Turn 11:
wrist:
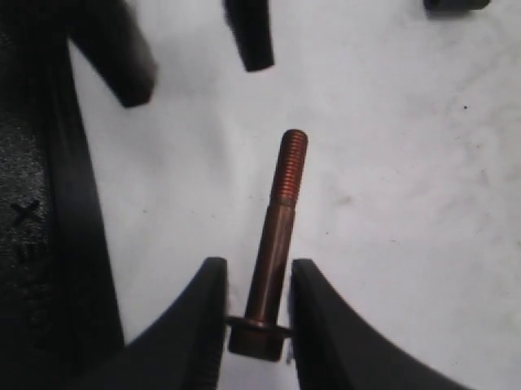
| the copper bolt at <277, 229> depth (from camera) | 114mm |
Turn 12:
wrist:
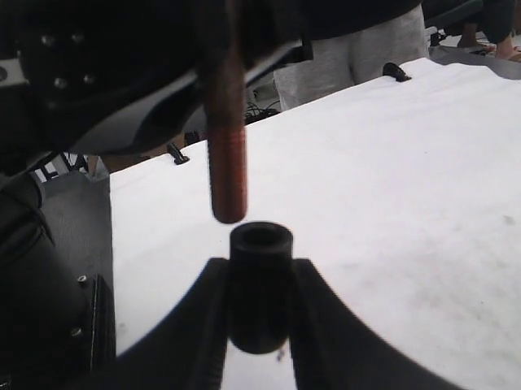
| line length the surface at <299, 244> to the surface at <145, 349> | 326mm |
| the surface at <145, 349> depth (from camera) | 70mm |
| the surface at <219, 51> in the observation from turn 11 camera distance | 202mm |
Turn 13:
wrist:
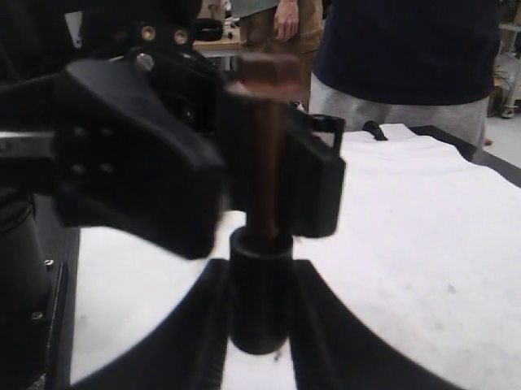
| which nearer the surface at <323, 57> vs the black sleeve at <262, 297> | the black sleeve at <262, 297> |
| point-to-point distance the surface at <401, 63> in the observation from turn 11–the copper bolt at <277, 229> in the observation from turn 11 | 157mm |
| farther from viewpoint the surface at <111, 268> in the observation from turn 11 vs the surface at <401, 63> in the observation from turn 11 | the surface at <401, 63> in the observation from turn 11 |
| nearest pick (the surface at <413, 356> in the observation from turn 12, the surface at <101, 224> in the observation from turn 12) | the surface at <413, 356> in the observation from turn 12 |
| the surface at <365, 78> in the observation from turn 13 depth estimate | 816mm |
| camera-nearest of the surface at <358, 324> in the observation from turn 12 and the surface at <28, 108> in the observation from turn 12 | the surface at <358, 324> in the observation from turn 12 |
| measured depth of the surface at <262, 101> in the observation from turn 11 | 206mm |
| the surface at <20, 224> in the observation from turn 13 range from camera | 318mm |
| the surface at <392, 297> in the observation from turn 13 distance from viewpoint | 385mm |
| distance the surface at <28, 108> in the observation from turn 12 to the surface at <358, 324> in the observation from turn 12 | 117mm |
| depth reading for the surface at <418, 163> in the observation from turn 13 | 656mm |
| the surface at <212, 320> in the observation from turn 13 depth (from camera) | 82mm |
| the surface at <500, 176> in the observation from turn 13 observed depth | 619mm |
